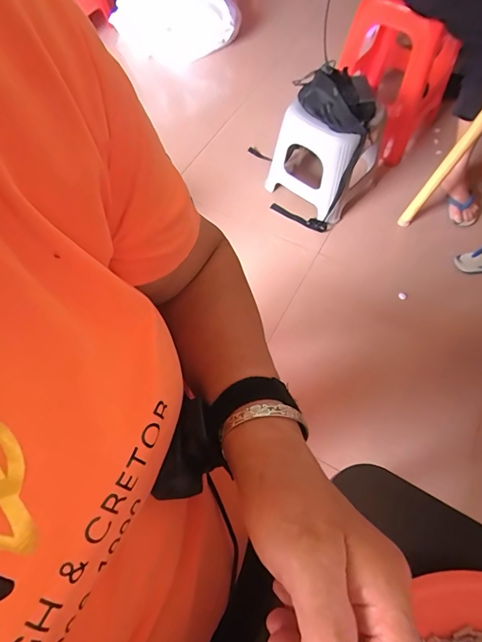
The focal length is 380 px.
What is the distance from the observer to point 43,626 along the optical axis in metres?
0.15

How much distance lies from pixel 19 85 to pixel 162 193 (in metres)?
0.10

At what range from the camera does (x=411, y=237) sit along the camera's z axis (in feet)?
4.41

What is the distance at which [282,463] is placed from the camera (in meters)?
0.20

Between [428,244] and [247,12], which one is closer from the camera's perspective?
[428,244]

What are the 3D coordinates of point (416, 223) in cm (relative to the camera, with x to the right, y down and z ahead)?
(61.6, -34.4, 133.9)

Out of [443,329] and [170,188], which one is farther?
[443,329]

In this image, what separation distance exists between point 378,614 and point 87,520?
0.416 ft

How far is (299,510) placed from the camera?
168mm

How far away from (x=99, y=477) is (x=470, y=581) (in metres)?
0.21

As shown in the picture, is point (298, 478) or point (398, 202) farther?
point (398, 202)

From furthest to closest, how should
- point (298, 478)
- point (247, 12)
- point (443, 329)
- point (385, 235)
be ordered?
point (247, 12)
point (385, 235)
point (443, 329)
point (298, 478)

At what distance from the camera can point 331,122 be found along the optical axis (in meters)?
1.09

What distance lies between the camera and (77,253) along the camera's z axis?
0.17 metres

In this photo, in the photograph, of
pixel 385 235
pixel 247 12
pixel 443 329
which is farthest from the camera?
pixel 247 12

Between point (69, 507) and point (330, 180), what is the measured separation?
1.23 m

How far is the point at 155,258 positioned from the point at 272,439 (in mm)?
128

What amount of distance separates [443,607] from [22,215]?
29.4 centimetres

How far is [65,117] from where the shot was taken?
0.15 metres

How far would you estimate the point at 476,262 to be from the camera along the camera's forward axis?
1.24 meters

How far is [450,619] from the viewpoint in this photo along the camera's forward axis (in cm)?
22.1

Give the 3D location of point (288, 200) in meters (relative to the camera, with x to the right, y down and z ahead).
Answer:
(0.169, -0.432, 1.364)

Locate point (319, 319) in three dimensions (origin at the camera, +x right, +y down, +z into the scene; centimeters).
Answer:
(26.3, -0.6, 127.2)
